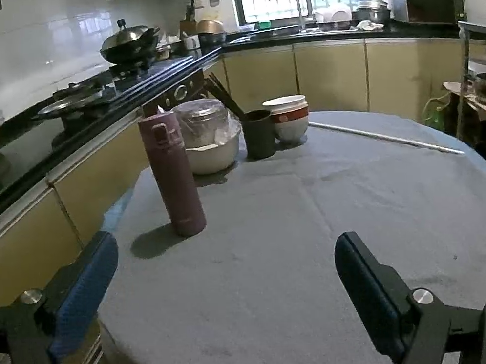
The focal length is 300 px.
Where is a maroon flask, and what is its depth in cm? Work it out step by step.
Position in the image: (173, 180)
Edge pixels: (155, 179), (189, 169)
Apparent span = √((189 − 155)² + (179 − 169)²) = 35 px
Real span ≈ 5.6 cm
Depth = focal length × real span / apparent span = 300 × 5.6 / 35 = 48.0 cm
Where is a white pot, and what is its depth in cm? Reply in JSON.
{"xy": [210, 150], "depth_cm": 64.2}
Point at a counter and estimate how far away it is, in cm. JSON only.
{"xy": [29, 150], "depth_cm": 63.2}
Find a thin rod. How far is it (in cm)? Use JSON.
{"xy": [386, 138], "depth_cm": 67.4}
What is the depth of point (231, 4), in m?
2.02
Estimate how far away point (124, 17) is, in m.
1.64
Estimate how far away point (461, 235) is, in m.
0.35
